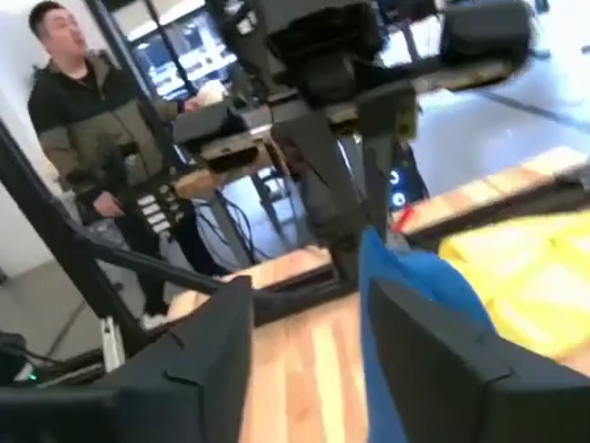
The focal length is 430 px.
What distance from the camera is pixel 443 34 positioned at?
20.2cm

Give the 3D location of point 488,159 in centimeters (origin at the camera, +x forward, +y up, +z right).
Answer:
(278.9, 39.8, 124.2)

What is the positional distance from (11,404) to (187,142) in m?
0.201

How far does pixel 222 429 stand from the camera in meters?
0.076

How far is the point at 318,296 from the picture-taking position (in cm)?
63.7

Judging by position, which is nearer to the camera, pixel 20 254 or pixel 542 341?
pixel 542 341

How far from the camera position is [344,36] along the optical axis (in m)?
0.210

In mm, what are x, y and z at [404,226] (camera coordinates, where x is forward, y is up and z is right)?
(724, -9, 182)

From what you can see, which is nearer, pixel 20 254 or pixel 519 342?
pixel 519 342

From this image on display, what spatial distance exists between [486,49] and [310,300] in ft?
1.604

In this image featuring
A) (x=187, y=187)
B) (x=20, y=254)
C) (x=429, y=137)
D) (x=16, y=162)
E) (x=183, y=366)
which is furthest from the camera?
(x=20, y=254)

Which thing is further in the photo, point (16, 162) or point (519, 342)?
point (16, 162)

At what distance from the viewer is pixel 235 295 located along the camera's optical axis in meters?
0.090

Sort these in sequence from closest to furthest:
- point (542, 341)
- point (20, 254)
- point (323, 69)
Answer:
1. point (323, 69)
2. point (542, 341)
3. point (20, 254)

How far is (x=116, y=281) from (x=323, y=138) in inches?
20.55

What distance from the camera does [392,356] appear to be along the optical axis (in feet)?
0.314

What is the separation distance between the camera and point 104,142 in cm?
167.8

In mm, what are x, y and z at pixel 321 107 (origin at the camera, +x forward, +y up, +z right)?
(216, 58, 13)

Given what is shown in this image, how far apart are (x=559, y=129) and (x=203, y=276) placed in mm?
2901

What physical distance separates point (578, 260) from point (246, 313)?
0.530 metres

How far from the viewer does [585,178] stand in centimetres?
61.6

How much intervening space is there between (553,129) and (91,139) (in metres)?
2.741

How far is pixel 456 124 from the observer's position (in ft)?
11.673
